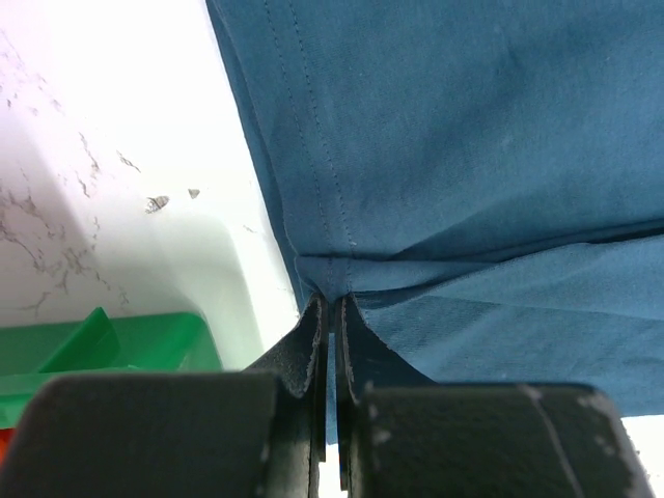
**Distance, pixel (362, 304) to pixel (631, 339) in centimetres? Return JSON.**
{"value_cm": 11.6}

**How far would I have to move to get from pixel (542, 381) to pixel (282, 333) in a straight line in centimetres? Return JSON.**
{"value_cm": 11.6}

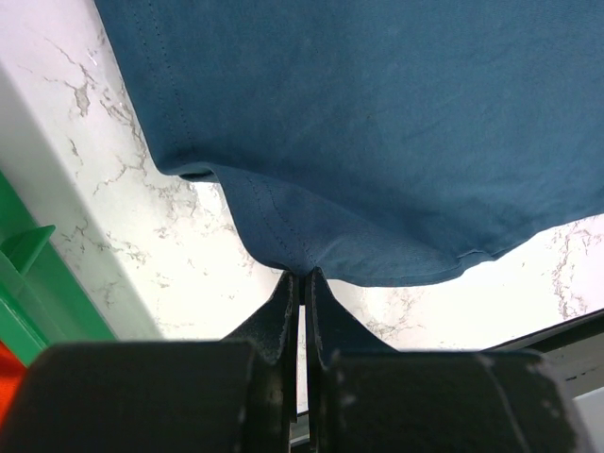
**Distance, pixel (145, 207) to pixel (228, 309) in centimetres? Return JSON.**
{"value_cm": 8.3}

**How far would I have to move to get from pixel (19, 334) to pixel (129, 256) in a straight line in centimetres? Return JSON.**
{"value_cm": 7.1}

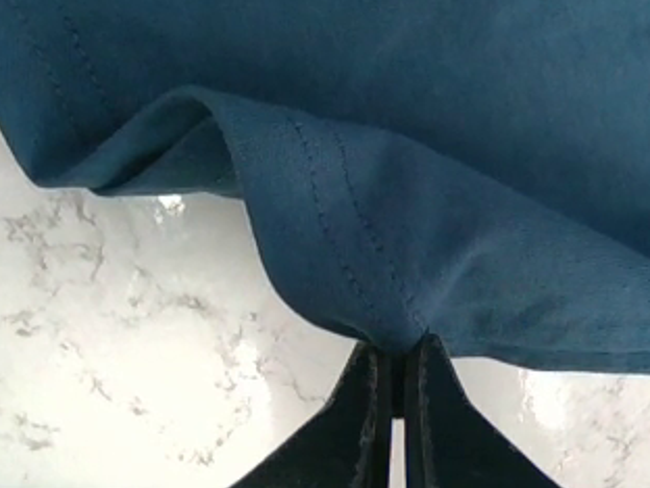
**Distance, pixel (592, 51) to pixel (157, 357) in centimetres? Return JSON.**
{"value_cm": 11.8}

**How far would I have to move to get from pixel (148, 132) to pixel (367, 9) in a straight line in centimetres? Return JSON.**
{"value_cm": 4.7}

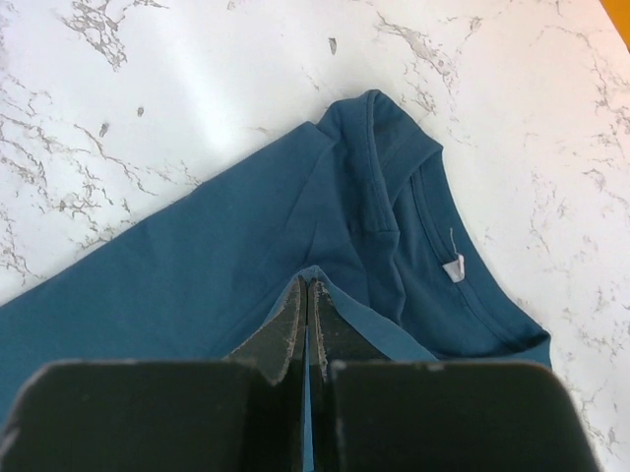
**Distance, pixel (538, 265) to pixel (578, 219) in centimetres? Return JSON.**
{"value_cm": 4.9}

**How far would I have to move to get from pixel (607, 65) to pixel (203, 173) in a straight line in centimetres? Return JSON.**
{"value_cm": 32.4}

